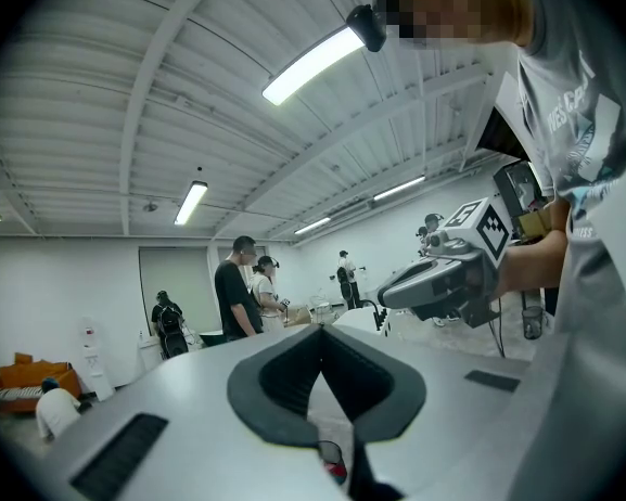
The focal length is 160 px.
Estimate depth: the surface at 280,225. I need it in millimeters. 4477 millimeters
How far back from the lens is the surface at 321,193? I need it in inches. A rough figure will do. 137 inches
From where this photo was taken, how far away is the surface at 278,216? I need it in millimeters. 4036 millimeters
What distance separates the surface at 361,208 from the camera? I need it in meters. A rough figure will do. 4.17 meters
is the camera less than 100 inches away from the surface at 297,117 yes
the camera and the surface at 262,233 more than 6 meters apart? no
